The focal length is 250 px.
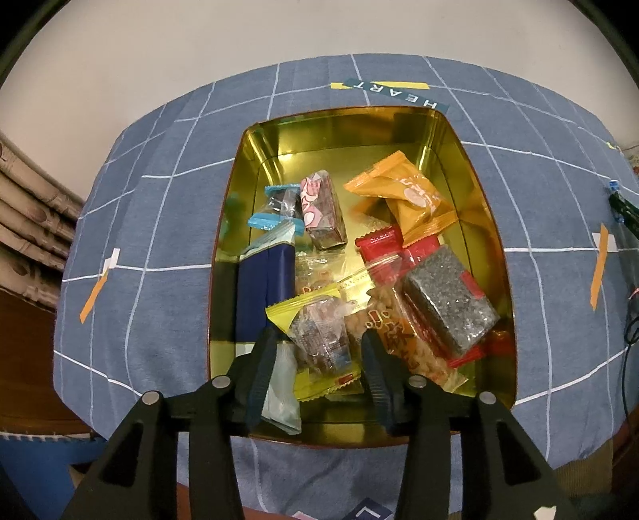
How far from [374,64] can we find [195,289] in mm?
394

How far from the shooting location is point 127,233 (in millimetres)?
223

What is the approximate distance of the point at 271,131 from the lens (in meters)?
0.190

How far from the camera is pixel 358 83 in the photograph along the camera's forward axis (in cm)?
25.7

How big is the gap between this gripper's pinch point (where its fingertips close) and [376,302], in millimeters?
38

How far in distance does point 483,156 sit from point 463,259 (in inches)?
5.06

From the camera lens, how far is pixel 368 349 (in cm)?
10.3

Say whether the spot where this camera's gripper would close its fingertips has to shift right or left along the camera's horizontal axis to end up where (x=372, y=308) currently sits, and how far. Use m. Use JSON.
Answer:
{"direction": "right", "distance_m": 0.031}

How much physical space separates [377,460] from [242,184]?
0.750 ft

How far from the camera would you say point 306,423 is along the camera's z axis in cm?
14.6

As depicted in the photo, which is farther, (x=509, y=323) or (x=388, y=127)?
(x=388, y=127)

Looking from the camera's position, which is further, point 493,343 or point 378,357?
point 493,343

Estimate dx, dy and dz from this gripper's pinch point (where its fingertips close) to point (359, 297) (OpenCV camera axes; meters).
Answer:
(0.024, -0.020, 0.012)

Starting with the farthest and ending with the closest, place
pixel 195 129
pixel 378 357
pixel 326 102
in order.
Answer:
1. pixel 195 129
2. pixel 326 102
3. pixel 378 357

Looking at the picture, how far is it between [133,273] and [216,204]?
0.391 ft

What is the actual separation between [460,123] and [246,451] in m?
0.383

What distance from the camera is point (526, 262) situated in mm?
155

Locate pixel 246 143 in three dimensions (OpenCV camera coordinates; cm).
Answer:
(-6.1, -10.8, 18.2)

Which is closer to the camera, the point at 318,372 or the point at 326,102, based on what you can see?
the point at 318,372

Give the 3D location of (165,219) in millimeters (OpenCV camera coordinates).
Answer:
(-169, -58, 230)

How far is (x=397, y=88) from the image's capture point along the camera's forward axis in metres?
0.244

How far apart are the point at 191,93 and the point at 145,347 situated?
44.9cm

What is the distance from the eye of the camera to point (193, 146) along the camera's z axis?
10.47 inches

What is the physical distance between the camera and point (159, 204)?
23.9cm

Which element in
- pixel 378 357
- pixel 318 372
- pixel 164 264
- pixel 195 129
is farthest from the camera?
pixel 195 129

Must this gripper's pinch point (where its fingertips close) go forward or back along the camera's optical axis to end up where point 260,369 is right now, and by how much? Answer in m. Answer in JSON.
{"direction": "back", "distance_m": 0.042}

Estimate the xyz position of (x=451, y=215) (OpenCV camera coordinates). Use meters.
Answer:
(0.105, -0.045, 0.172)
